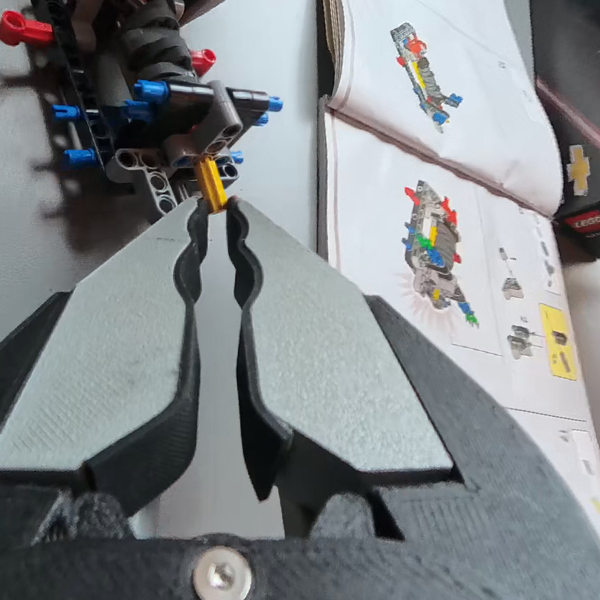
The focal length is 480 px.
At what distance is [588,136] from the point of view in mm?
353

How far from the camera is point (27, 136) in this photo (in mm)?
142

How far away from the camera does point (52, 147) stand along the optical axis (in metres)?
0.147

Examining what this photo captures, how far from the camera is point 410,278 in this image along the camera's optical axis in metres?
0.243

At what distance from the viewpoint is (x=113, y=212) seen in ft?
0.515

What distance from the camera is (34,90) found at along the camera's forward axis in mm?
147

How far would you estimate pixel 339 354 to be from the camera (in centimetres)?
8.6

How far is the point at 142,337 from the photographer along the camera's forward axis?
0.083 meters

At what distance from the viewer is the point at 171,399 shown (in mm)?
73

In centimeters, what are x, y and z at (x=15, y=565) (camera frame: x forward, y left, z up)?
(4.9, 3.1, -2.8)
